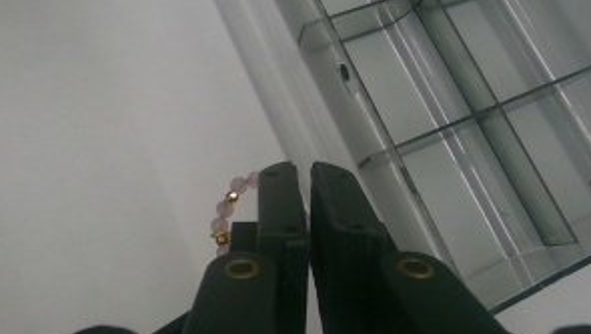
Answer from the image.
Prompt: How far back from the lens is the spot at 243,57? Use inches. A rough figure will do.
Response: About 8 inches

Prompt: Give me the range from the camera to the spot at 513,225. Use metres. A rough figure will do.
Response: About 0.19 metres

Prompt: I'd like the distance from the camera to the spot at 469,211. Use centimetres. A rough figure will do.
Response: About 19 centimetres

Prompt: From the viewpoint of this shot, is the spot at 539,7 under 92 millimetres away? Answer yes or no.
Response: No

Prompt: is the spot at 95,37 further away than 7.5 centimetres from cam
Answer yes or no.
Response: Yes

